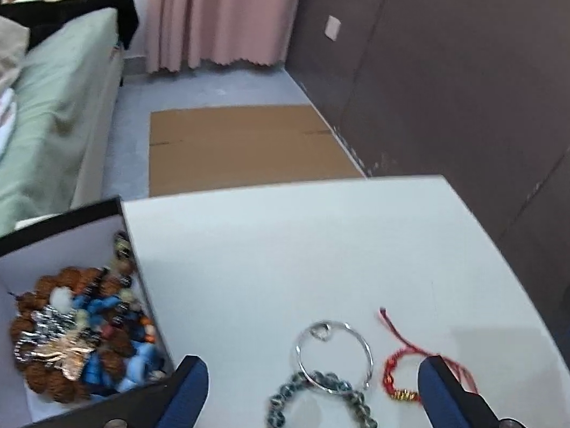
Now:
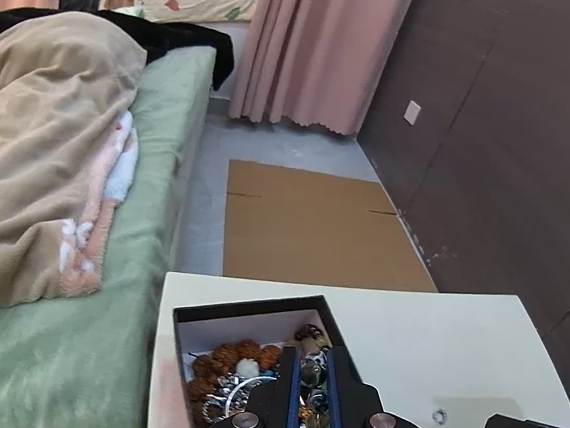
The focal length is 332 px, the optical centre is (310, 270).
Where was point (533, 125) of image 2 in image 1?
[456, 14]
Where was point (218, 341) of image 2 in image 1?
[36, 274]
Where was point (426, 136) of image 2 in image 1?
[349, 49]
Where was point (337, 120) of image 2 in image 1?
[259, 52]
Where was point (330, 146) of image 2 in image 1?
[255, 79]
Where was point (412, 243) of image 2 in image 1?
[350, 157]
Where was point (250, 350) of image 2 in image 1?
[66, 278]
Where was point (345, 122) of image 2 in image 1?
[268, 52]
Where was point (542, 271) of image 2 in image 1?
[489, 162]
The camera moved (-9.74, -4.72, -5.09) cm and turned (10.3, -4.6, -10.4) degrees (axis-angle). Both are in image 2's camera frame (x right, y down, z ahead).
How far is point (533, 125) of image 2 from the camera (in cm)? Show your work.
Match in image 1: (456, 14)
Lens distortion: too large to triangulate
Depth by eye ≈ 67.8 cm
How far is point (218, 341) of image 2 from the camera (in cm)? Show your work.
Match in image 1: (36, 274)
Lens distortion: too large to triangulate
Depth by eye ≈ 22.2 cm
